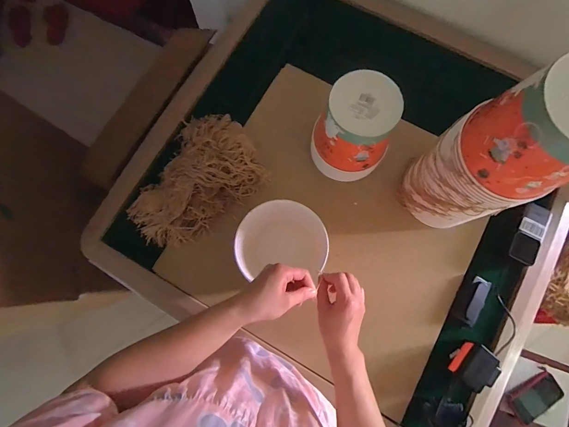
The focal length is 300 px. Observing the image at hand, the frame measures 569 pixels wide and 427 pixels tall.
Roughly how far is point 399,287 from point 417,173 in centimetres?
25.1

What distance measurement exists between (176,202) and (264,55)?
1.355 ft

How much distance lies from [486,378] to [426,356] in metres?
0.10

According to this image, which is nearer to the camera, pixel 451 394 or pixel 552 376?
pixel 451 394

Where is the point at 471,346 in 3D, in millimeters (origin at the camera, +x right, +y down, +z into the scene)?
(360, 256, 575)

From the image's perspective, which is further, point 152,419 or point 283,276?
point 283,276

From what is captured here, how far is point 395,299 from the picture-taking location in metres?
0.66

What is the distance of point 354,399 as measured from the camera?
0.40 m

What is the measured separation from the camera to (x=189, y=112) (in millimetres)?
719

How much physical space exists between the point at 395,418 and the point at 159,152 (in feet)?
2.50

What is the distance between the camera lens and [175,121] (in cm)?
71.1

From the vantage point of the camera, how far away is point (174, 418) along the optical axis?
0.923 ft

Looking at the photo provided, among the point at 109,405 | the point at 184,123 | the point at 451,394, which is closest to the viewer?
the point at 109,405

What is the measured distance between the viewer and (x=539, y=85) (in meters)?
0.33

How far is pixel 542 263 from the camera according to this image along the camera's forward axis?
25.17 inches

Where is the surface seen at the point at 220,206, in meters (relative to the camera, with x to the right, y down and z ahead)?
(-0.144, -0.016, 0.665)

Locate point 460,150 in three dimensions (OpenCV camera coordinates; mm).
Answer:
(267, -95, 453)

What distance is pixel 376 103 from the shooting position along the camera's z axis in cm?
52.3

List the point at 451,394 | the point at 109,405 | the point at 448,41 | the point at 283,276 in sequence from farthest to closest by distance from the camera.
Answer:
the point at 448,41
the point at 451,394
the point at 283,276
the point at 109,405

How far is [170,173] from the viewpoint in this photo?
640 millimetres

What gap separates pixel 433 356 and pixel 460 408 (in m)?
0.09

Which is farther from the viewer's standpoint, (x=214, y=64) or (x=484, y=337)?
(x=214, y=64)

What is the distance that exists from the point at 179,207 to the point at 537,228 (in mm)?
750
